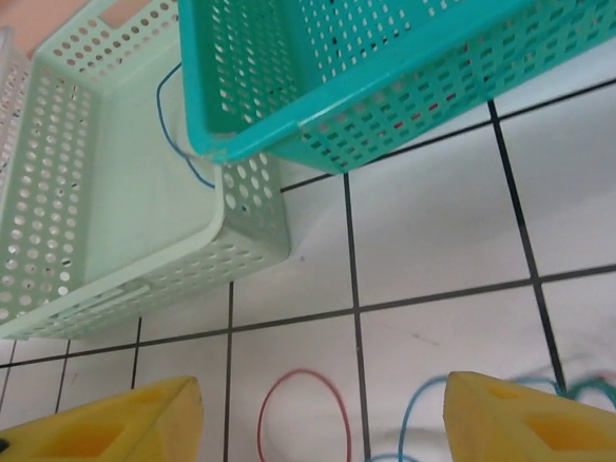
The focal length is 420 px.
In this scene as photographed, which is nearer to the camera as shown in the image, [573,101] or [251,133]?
[251,133]

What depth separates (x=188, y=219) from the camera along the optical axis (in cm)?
35.9

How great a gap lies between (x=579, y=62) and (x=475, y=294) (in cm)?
14.4

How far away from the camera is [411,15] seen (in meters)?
0.31

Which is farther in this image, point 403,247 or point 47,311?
point 47,311

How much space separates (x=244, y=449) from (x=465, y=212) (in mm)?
200

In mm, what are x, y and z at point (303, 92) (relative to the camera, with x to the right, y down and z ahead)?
(-4, -109, 330)

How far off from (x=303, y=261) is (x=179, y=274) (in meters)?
0.08

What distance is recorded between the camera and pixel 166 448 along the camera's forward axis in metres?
0.07

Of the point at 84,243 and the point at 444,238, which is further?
the point at 84,243

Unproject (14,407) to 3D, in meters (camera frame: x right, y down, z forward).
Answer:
(-0.288, 0.173, 0.404)

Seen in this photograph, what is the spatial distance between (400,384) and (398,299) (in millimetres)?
47

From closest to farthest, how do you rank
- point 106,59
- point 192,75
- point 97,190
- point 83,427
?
1. point 83,427
2. point 192,75
3. point 97,190
4. point 106,59

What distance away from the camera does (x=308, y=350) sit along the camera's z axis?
260mm

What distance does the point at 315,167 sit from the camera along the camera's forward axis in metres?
0.26

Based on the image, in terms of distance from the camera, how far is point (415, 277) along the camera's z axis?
0.790 ft

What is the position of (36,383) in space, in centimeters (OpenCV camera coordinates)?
(-26.3, 14.8, 39.9)

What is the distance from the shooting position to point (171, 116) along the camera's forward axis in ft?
1.40

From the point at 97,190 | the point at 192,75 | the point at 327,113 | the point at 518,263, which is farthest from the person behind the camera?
the point at 97,190

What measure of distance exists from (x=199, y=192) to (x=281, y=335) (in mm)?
156

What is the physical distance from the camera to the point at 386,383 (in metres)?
0.23

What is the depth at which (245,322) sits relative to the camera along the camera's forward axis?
29.3 cm

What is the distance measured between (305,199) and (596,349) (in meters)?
0.19
